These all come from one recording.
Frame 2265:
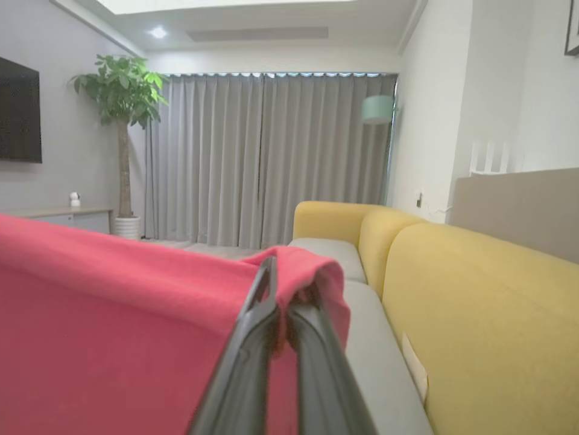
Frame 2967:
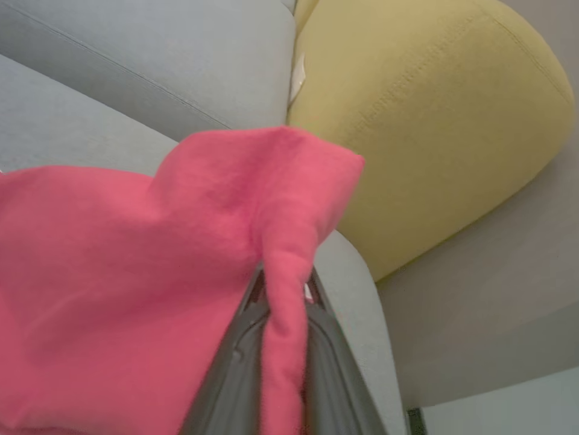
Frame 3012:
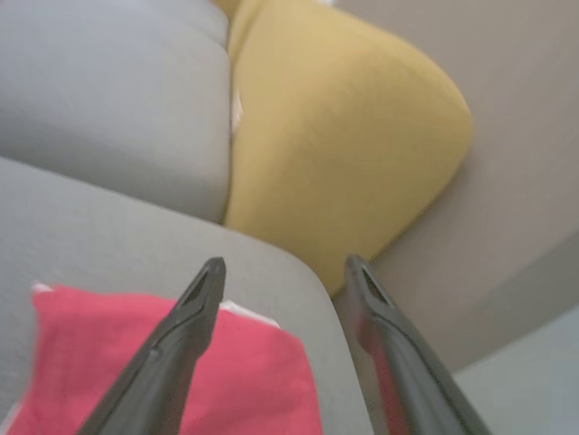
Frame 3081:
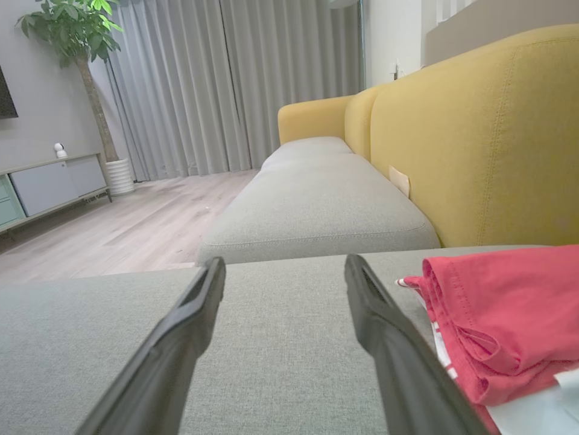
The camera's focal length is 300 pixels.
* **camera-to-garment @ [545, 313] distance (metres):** 0.20
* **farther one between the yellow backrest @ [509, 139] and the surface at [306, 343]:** yellow backrest @ [509, 139]
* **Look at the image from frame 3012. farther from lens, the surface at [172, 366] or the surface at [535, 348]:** surface at [535, 348]
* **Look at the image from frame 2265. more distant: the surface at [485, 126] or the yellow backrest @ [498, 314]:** surface at [485, 126]
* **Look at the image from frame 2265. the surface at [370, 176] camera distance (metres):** 3.52
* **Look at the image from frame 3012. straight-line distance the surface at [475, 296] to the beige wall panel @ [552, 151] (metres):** 0.23
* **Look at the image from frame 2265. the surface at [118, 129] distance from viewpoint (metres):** 3.10
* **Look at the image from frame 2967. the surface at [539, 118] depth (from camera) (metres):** 0.39
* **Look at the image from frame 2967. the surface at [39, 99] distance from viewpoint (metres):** 0.27
